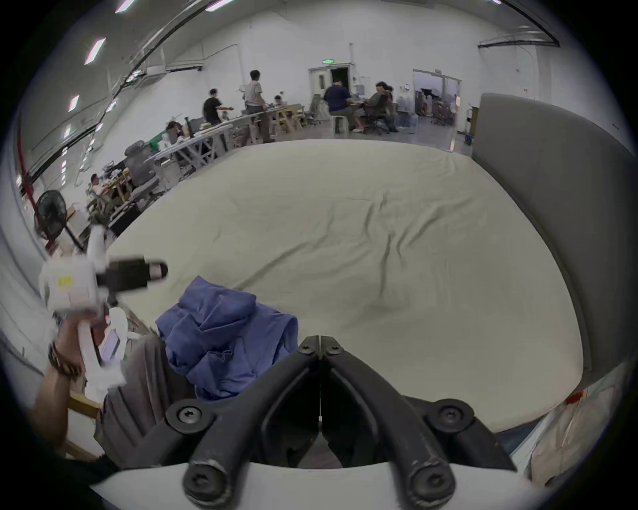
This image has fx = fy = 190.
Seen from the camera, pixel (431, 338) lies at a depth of 256 mm.
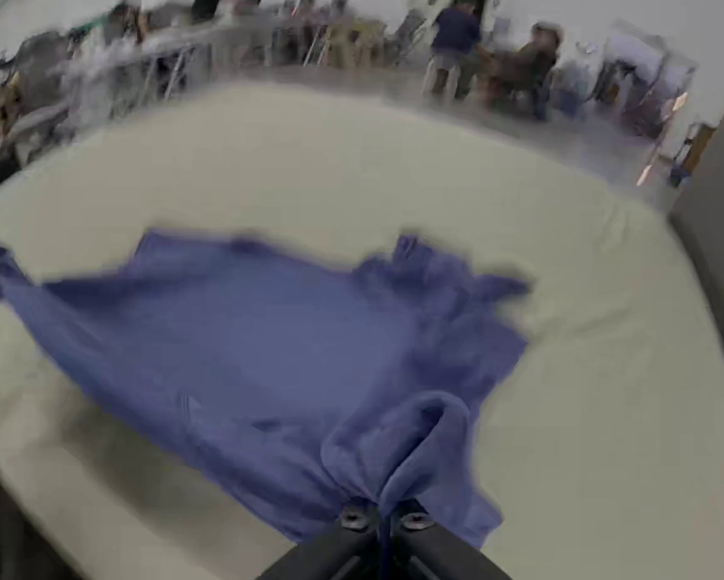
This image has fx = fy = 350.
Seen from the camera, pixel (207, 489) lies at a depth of 276 mm.
